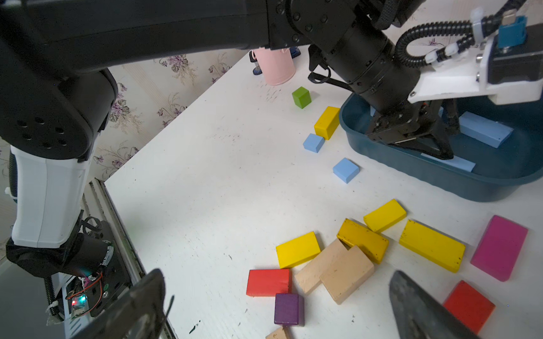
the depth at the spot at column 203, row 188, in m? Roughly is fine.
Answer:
Around 0.46 m.
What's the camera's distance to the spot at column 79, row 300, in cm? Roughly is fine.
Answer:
The camera is 39 cm from the spot at column 79, row 300.
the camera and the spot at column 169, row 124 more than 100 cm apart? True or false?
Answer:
false
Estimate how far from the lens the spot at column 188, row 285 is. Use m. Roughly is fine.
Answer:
Looks like 0.35 m.
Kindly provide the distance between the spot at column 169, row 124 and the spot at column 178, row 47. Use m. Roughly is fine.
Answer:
That's roughly 0.57 m.
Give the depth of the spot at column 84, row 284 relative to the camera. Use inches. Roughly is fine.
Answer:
I'd say 16 in.
